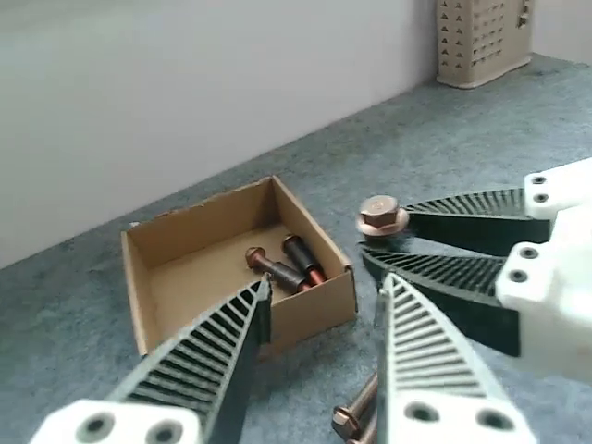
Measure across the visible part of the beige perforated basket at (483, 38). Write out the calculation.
Actual size ≈ 12.6 cm
Edges: (437, 44), (531, 44)
Size in the image = 531 - 437 = 94 px
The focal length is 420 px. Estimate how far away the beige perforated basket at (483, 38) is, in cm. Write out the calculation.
Depth = focal length × actual size / size in the image = 420 × 12.6 / 94 = 56.3 cm
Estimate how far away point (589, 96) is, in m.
0.530
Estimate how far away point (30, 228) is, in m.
0.442
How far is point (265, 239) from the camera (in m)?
0.408
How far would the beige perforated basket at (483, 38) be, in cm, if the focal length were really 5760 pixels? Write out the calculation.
Depth = focal length × actual size / size in the image = 5760 × 12.6 / 94 = 772.1 cm
